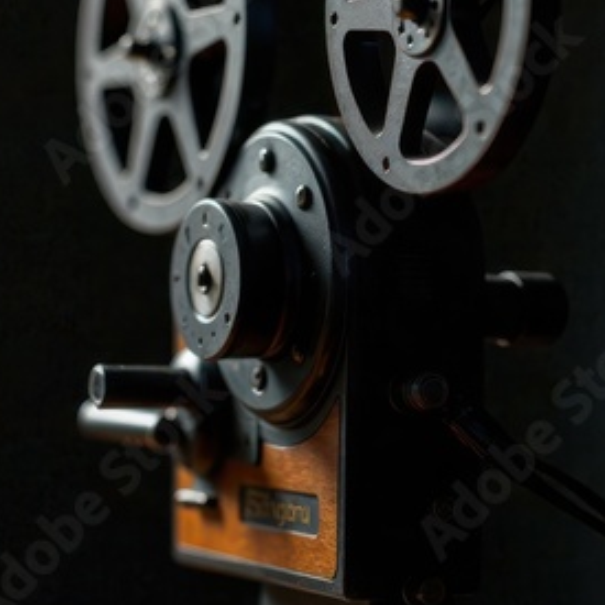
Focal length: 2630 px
How far away does the vintage film projector sit from the point where this was shot?
a. 0.66 meters b. 1.20 meters
Answer: b. 1.20 meters
Measure how far the vintage film projector at (x=317, y=337) and the metal film reel at (x=441, y=3) are from each other.
a. 0.17 meters b. 1.00 meters c. 0.31 meters d. 0.55 meters
Answer: a. 0.17 meters
dist the black knob at (x=234, y=278) to the point at (x=269, y=511)?
a. 0.13 meters b. 0.06 meters
Answer: a. 0.13 meters
How far away does the metal film reel at (x=441, y=3) sit from the point where this was shot?
a. 0.61 meters b. 1.13 meters
Answer: b. 1.13 meters
